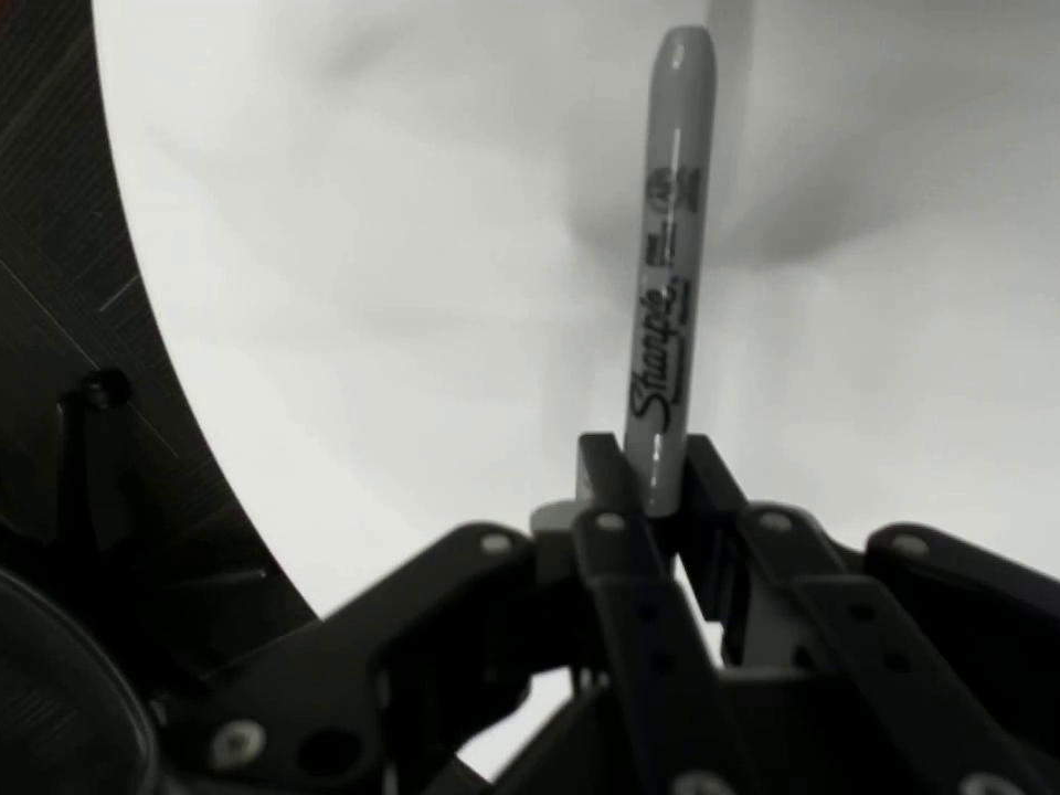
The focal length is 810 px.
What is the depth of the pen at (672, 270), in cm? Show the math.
Real span ~ 1.1 cm
Edges: (638, 268), (699, 273)
Span in pixels = sqrt((699 - 638)**2 + (273 - 268)**2) = 61 px
Distance = focal length * real span / span in pixels = 810 * 1.1 / 61 = 14.6 cm
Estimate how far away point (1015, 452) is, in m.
0.21
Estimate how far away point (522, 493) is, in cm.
25.1
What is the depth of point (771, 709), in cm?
9.0
